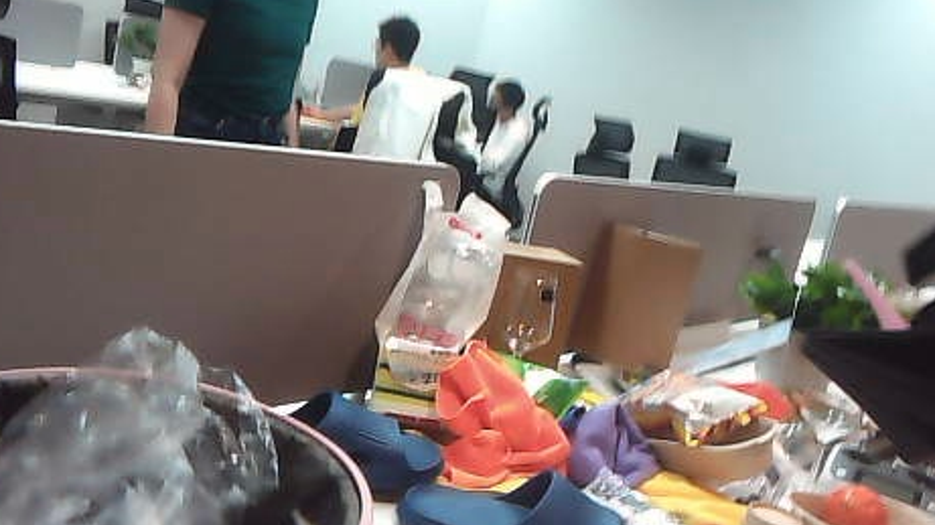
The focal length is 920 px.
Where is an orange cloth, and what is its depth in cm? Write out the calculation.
Pixel: (508, 438)
Opposite edges: (440, 418), (543, 407)
Apparent size = √((543 − 440)² + (418 − 407)²) = 104 px
True size ≈ 12.9 cm
Distance from the camera = focal length × true size / apparent size = 920 × 12.9 / 104 = 114.1 cm
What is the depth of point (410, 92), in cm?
242.1
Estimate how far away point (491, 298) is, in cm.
123.2
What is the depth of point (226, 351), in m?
1.06
